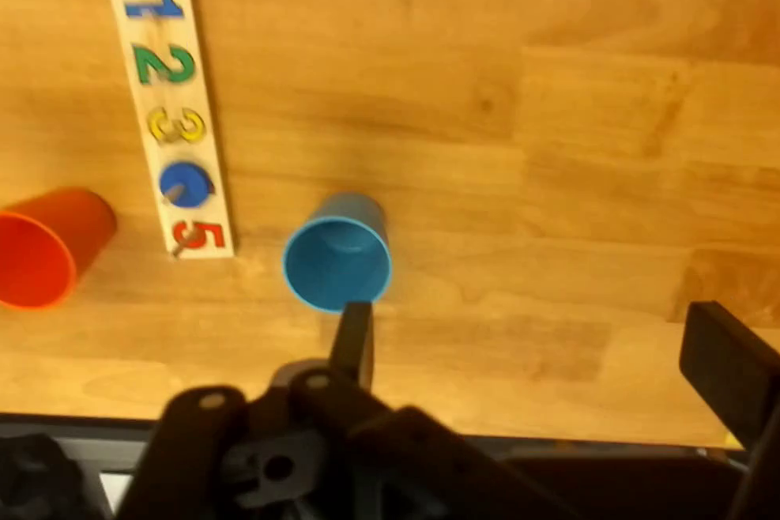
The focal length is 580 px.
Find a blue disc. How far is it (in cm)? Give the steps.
Pixel: (185, 183)
Edges: (168, 201), (202, 167)
Span in the image = √((202 − 168)² + (201 − 167)²) = 48 px
Actual span ≈ 3.7 cm
Depth = focal length × actual span ÷ span in the image = 580 × 3.7 ÷ 48 = 44.7 cm
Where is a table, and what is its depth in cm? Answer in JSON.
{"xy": [553, 224], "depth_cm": 48.0}
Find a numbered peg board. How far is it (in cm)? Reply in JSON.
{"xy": [170, 97], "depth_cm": 42.5}
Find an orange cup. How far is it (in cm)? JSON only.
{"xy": [39, 248], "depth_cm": 45.6}
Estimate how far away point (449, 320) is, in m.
0.52
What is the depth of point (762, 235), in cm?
48.4
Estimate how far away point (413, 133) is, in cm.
44.6
